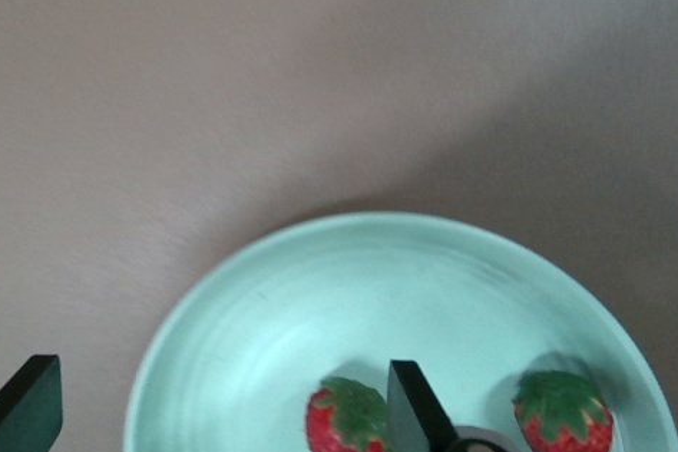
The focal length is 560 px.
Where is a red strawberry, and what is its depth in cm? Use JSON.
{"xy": [564, 418], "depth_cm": 18.6}
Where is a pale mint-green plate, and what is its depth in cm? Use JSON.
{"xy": [353, 293], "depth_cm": 21.7}
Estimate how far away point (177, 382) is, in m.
0.224
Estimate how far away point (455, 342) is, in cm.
21.2
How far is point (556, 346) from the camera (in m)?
0.202
